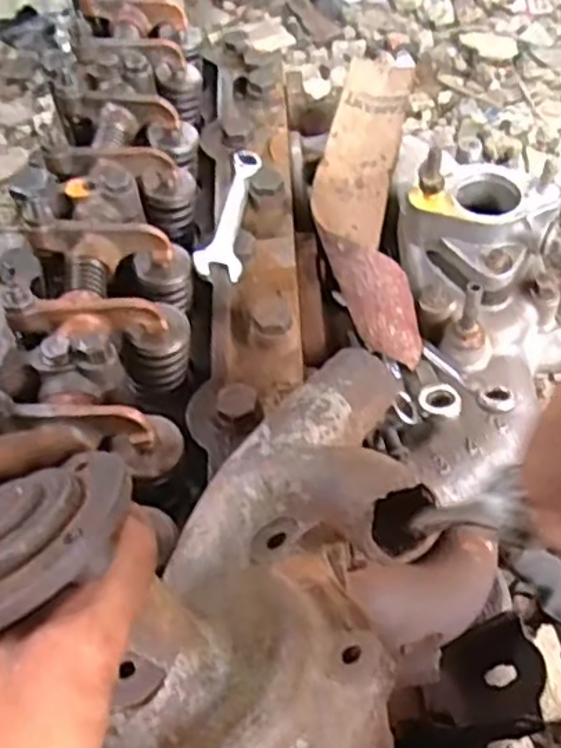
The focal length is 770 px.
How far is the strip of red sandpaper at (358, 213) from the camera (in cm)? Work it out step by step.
Edge pixels: (362, 59), (370, 351)
Actual size across the line of sight: about 18.9 cm
Size in pixels = sqrt((370 - 362)^2 + (351 - 59)^2) = 292 px
Depth = focal length * actual size / size in pixels = 770 * 18.9 / 292 = 49.8 cm
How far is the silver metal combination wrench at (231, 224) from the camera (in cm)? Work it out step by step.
Edge pixels: (253, 151), (230, 280)
Actual size across the line of sight: about 7.8 cm
Size in pixels = sqrt((253 - 230)^2 + (280 - 151)^2) = 131 px
Depth = focal length * actual size / size in pixels = 770 * 7.8 / 131 = 45.8 cm
